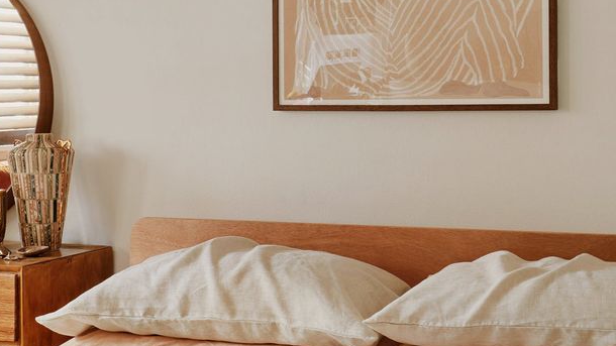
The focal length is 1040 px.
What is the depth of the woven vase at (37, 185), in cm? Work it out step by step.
Opposite edges: (43, 134), (33, 246)
Physical span ≈ 31.0 cm
Span in the image = √((43 - 33)² + (246 - 134)²) = 112 px
Distance from the camera = focal length · physical span / span in the image = 1040 · 31.0 / 112 = 287.9 cm
